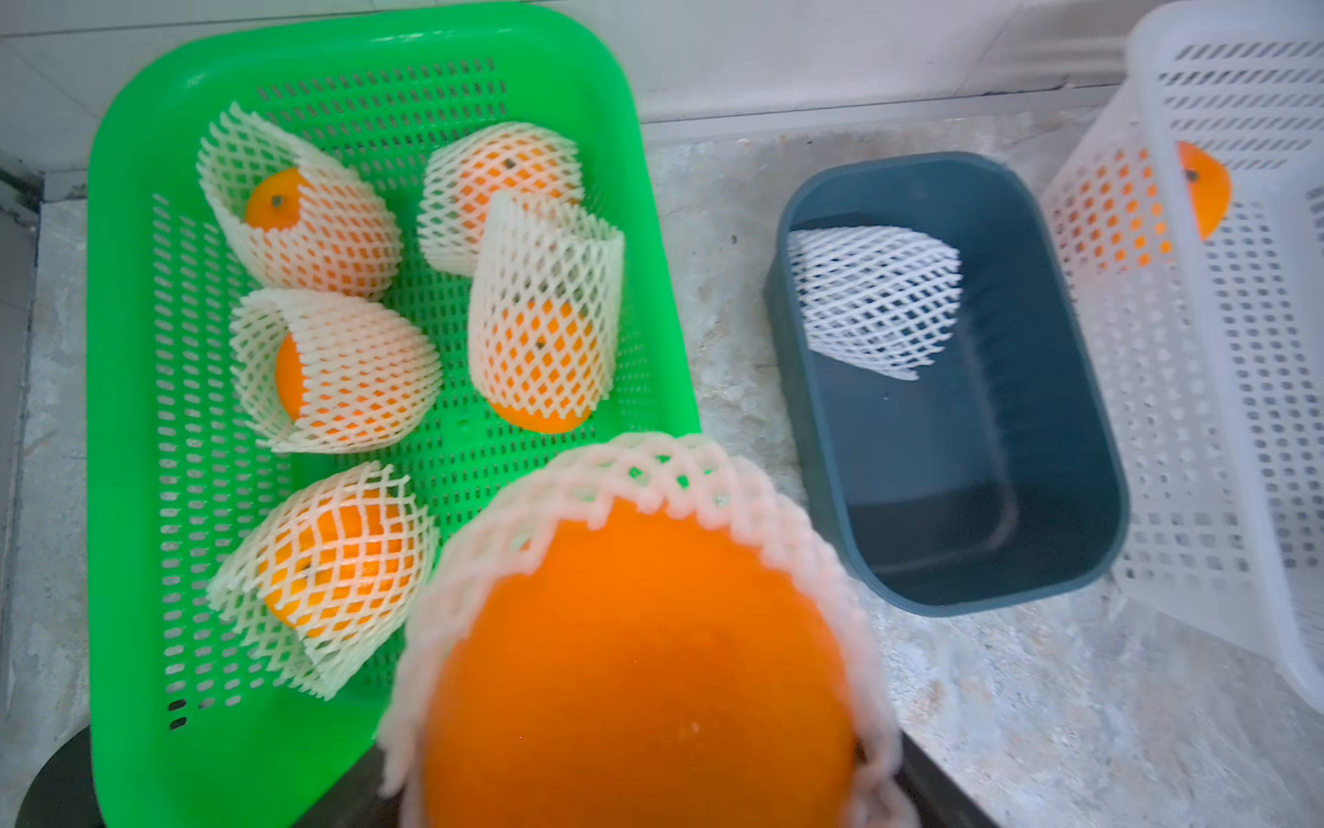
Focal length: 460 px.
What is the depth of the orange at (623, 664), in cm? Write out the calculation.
Real span ≈ 6.3 cm
Endpoints: (444, 664), (843, 664)
Span in the image = 843 - 444 = 399 px
Depth = focal length · real span / span in the image = 460 · 6.3 / 399 = 7.3 cm
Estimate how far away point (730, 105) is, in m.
0.360
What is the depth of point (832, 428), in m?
0.309
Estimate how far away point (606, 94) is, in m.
0.243
